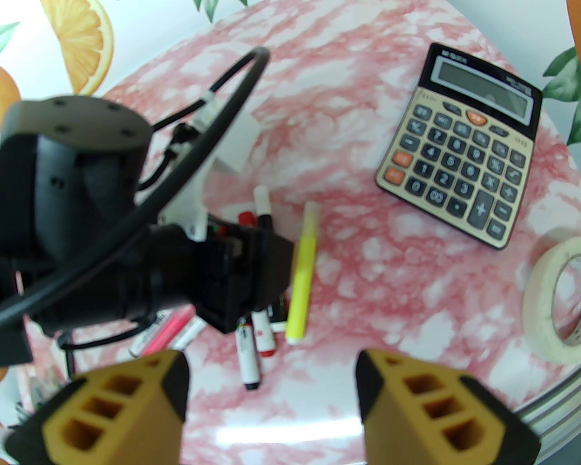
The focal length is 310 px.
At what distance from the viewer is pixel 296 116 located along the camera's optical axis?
339mm

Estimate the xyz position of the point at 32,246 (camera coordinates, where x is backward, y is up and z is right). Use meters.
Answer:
(-0.086, -0.010, -0.091)

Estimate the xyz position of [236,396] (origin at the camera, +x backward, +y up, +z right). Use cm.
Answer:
(-26.4, -17.9, -3.6)

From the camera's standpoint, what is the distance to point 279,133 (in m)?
0.340

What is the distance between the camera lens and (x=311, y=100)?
339 mm

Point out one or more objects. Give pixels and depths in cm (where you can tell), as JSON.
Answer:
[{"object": "masking tape roll", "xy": [549, 298]}, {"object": "highlighter", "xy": [303, 281], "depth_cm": 26.5}]

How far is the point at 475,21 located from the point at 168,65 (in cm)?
53.6

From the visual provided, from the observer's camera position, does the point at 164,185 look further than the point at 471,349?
No

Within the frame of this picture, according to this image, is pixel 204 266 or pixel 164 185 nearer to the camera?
pixel 164 185

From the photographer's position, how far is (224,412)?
26.3cm

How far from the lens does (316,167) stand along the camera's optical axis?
310 mm

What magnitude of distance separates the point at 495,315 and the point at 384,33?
36.5 centimetres

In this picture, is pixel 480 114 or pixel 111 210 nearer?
pixel 111 210

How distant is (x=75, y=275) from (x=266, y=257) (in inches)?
5.09

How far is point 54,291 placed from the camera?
8.9 cm

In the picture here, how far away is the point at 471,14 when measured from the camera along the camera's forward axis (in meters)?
0.287

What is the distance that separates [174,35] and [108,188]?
1.903 ft

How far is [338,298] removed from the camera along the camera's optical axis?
262mm
